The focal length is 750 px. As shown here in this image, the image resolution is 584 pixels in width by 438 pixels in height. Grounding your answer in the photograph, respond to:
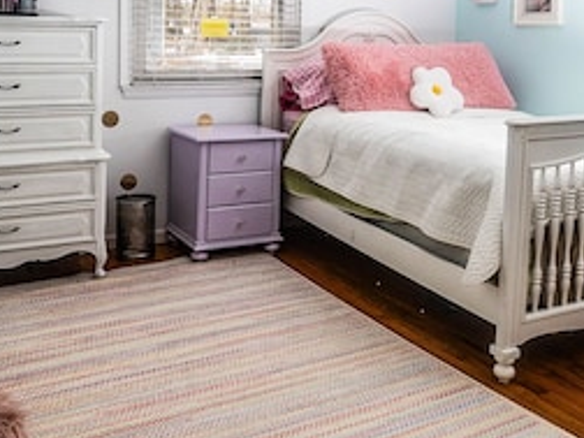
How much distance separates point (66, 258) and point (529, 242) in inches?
90.9

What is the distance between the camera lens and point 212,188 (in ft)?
12.2

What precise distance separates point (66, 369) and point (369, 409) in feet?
3.30

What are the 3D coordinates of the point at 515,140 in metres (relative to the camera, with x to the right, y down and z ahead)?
(0.71, -0.26, 2.38)

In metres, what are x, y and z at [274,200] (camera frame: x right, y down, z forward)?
(-0.09, -0.11, 3.89)

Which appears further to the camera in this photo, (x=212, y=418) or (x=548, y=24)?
(x=548, y=24)

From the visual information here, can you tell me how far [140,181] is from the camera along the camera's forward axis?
13.1 feet

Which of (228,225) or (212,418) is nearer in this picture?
(212,418)

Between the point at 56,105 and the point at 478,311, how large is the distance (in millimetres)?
1983

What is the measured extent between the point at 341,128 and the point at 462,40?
5.30ft

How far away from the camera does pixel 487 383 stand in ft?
8.41

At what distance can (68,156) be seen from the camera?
3290 millimetres

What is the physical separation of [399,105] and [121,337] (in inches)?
72.9

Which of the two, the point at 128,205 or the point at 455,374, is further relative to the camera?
the point at 128,205

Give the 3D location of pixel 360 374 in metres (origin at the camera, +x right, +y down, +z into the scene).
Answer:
(0.23, 0.51, 2.60)

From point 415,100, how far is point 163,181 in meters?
1.42

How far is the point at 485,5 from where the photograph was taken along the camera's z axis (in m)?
4.44

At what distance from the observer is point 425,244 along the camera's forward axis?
2.95 m

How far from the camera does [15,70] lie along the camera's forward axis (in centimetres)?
319

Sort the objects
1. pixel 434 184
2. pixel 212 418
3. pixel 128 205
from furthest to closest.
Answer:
1. pixel 128 205
2. pixel 434 184
3. pixel 212 418

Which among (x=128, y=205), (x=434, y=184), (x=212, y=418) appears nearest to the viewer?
(x=212, y=418)

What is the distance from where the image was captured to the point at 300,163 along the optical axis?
12.4 feet

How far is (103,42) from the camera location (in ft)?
11.8
